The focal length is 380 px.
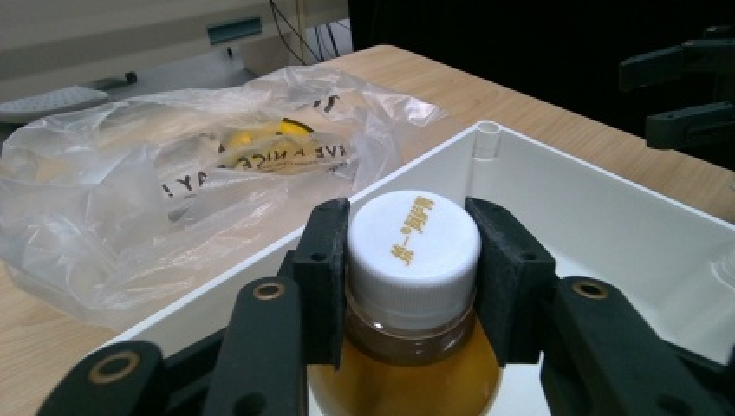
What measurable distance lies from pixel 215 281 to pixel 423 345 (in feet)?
0.422

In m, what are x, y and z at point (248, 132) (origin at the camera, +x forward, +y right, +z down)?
(0.349, -0.111, -0.070)

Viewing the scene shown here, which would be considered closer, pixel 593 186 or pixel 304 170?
pixel 593 186

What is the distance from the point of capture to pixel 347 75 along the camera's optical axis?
35.2cm

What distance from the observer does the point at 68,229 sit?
20.5 cm

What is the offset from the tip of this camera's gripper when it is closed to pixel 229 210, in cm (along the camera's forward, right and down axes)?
(8.9, -8.4, -0.6)

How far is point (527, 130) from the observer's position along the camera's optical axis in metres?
0.446

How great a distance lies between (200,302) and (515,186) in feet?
0.784

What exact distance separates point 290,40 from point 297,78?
1405mm

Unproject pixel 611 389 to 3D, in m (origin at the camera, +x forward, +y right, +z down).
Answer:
(0.047, 0.031, 0.023)

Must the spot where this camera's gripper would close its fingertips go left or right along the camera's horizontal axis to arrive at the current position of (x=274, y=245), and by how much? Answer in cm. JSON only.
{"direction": "left", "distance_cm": 5.9}

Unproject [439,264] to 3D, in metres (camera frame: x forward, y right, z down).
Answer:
(0.080, 0.015, 0.012)

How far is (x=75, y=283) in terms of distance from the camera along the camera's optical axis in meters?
0.170

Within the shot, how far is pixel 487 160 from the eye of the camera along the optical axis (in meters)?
0.301

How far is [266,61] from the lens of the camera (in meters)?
1.861

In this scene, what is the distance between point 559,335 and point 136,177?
265 mm

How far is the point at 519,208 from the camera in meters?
0.305

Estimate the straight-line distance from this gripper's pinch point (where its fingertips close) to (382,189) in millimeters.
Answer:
126

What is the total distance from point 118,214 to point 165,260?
74mm

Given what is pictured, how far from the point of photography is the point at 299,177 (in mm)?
213

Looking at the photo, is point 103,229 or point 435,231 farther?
point 103,229

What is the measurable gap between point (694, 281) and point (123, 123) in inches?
16.75

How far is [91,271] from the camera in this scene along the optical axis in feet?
0.595

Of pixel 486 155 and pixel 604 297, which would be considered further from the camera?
pixel 486 155

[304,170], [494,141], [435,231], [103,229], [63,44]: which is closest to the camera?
[435,231]

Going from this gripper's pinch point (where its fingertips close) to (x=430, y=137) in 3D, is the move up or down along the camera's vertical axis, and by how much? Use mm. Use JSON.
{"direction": "up", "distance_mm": 67}

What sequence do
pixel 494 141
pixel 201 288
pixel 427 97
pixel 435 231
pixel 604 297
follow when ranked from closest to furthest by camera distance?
1. pixel 604 297
2. pixel 435 231
3. pixel 201 288
4. pixel 494 141
5. pixel 427 97
